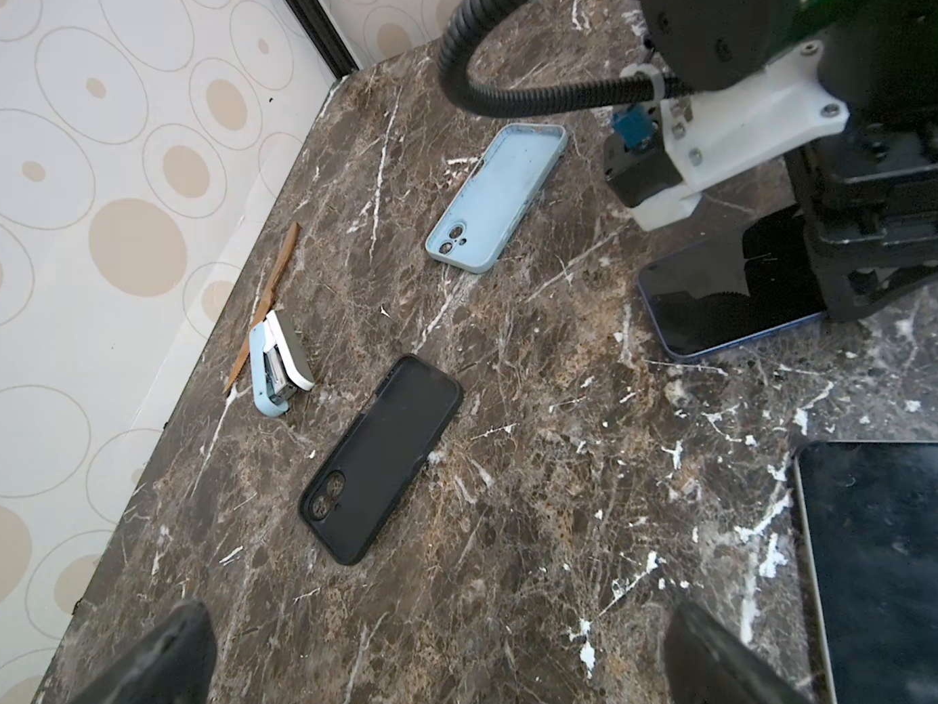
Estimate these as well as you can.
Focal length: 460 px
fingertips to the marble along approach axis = 143mm
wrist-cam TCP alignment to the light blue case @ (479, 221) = 40mm to the right, 12mm up
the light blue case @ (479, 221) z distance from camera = 410mm
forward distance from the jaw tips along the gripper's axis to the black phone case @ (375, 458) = 225mm
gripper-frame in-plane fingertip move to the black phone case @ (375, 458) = 46mm to the left, 131mm down
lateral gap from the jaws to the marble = 94mm to the right
